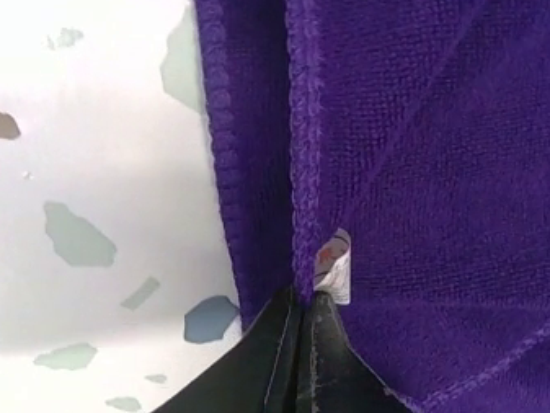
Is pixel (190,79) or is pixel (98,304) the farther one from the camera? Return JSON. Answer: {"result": "pixel (98,304)"}
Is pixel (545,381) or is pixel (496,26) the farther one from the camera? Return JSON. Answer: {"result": "pixel (545,381)"}
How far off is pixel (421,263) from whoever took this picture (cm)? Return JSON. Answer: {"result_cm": 15.9}
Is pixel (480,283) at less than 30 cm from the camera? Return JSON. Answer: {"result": true}
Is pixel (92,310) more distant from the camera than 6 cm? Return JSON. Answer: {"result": true}
